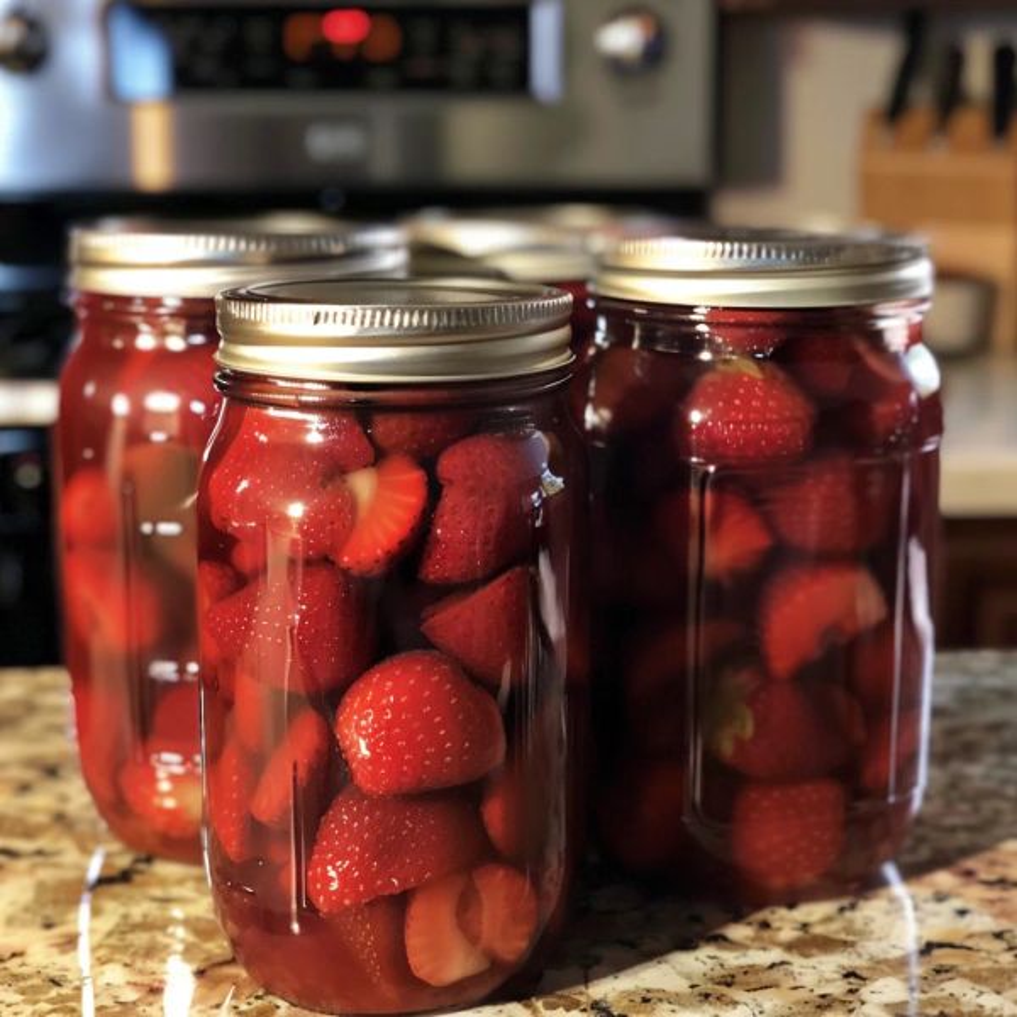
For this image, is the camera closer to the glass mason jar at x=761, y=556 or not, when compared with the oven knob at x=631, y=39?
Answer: yes
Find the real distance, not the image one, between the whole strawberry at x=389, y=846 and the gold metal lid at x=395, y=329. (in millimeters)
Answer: 129
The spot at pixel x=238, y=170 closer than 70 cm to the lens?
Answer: no
